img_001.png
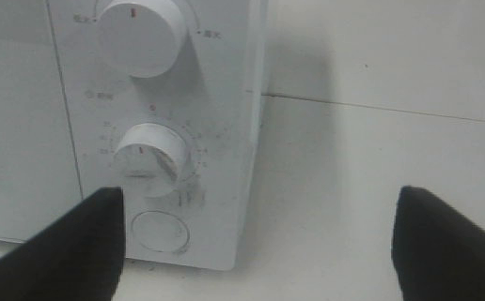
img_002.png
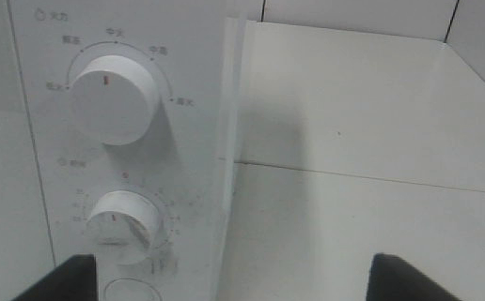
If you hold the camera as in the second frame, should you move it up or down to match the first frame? Down
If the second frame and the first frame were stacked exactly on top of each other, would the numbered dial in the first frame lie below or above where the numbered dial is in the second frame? Above
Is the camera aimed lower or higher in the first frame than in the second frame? Lower
